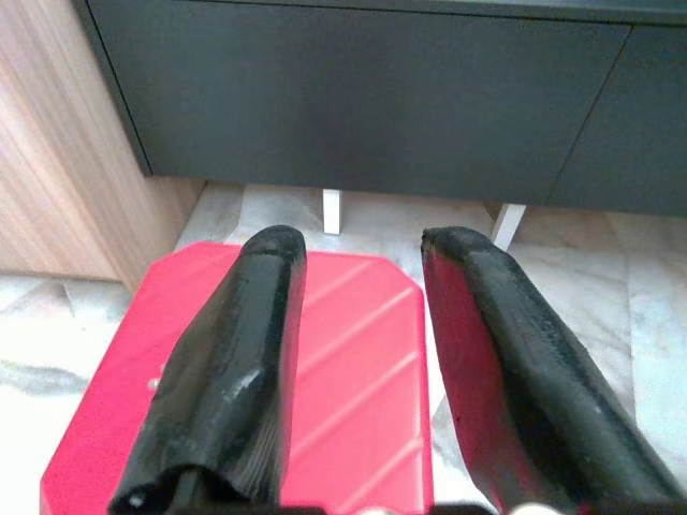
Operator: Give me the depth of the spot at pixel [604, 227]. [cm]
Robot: Somewhere near 108.7cm.
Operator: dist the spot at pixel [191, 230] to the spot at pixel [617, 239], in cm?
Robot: That's roughly 105.8cm.
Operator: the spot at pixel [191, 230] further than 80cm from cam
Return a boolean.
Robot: true
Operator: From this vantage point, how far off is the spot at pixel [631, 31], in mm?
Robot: 580mm from the camera.
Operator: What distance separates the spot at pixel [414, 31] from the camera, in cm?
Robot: The camera is 61.1cm from the spot at pixel [414, 31].
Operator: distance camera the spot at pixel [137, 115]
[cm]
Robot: Close to 75.4cm.
